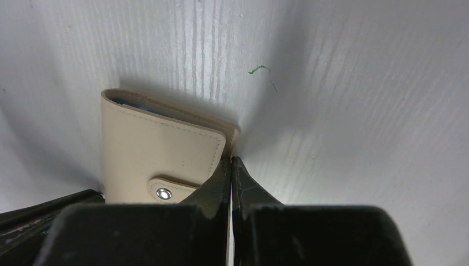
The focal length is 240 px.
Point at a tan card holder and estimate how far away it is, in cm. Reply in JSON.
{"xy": [166, 142], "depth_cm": 13.4}
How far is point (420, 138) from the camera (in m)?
0.126
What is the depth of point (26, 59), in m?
0.140
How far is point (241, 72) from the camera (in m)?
0.123
